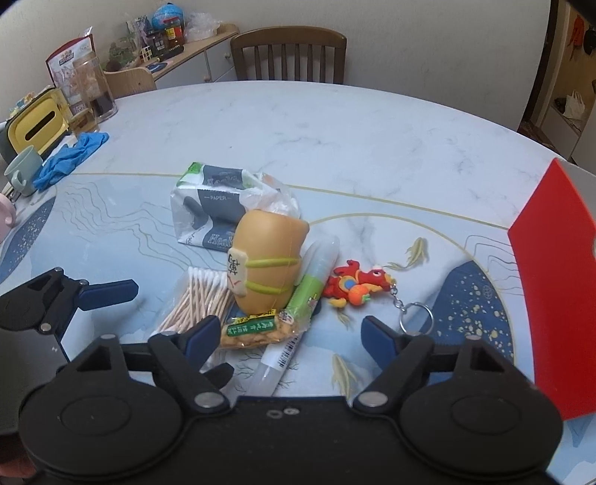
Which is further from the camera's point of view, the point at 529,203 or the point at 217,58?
the point at 217,58

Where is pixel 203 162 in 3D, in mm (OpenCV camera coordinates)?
(-112, -117, 322)

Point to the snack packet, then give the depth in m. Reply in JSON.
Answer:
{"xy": [257, 330], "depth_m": 0.166}

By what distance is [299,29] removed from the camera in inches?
30.15

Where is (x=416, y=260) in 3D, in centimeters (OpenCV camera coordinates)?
(10.7, 0.4, 22.4)

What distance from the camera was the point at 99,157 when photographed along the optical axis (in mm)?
373

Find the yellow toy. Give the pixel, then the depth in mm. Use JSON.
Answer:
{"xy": [268, 272], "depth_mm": 169}

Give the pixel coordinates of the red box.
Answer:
(558, 283)

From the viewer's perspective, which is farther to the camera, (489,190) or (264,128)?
(264,128)

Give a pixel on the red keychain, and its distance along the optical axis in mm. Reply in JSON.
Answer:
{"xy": [357, 287], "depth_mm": 194}

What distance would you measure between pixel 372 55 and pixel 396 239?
999mm

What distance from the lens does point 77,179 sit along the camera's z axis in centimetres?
34.5

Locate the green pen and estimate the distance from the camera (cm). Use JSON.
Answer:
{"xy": [298, 309], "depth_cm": 18.0}

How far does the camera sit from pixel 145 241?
0.836 ft

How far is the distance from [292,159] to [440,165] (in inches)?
7.31

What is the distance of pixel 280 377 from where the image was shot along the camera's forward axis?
169 mm

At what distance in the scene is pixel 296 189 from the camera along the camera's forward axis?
0.28 m

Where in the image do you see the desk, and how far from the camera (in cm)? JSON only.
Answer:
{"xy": [335, 122], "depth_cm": 35.7}

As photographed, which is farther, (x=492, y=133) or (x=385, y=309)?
(x=492, y=133)

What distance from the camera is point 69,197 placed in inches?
12.61

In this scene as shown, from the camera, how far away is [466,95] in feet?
2.77

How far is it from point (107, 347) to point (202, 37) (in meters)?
1.16

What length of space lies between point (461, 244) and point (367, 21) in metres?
1.00
